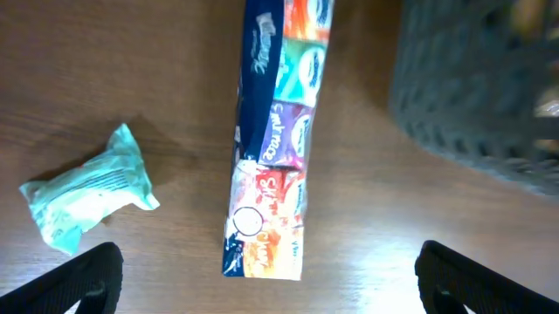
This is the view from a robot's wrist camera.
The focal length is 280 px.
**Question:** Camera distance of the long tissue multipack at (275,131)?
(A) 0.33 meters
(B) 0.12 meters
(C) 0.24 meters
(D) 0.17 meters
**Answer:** C

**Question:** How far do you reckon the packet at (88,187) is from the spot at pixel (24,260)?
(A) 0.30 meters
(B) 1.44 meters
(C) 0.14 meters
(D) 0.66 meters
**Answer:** C

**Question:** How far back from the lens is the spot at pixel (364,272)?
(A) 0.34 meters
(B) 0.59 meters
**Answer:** A

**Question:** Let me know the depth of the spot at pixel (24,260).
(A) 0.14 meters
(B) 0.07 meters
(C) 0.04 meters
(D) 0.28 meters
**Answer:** D

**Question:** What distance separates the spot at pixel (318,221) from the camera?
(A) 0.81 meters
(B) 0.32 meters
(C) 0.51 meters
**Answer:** B

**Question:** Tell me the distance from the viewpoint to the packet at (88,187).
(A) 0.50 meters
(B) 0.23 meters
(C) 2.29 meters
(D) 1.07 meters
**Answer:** B

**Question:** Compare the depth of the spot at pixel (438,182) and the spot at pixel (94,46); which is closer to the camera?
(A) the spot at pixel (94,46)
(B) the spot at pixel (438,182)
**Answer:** A

